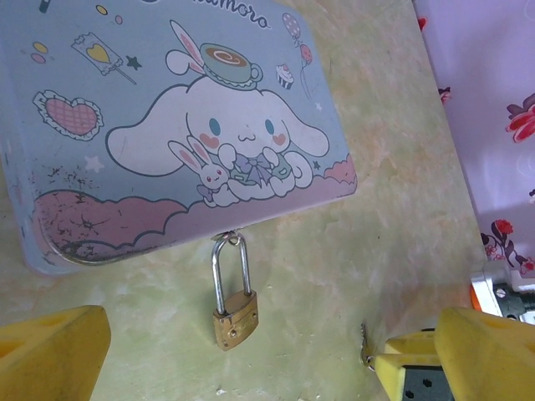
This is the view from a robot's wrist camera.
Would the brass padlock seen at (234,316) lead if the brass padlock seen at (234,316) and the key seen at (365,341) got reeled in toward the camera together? yes
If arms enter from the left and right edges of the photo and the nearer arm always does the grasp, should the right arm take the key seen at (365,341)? yes
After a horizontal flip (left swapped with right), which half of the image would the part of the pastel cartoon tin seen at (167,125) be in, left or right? right
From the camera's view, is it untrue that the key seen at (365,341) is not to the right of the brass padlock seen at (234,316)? yes
